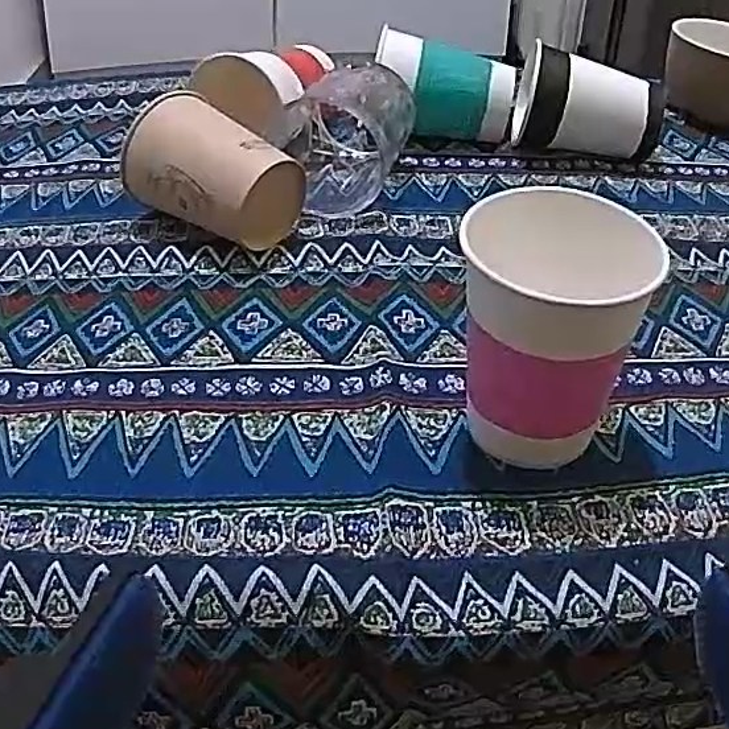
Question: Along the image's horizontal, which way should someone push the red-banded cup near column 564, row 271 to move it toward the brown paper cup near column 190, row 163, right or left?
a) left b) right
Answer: a

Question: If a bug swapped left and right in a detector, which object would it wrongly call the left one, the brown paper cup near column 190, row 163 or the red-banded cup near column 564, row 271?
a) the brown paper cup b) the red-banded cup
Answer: b

